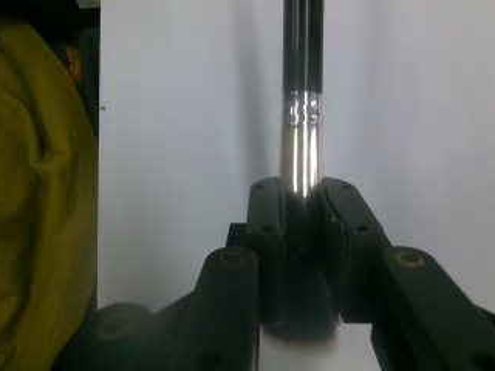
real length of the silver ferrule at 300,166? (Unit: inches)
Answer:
approximately 1.0 in
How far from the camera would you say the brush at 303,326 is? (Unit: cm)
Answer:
approximately 8.4 cm
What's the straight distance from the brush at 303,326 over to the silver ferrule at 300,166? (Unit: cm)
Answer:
approximately 4.0 cm
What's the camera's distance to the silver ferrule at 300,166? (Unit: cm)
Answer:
approximately 8.5 cm
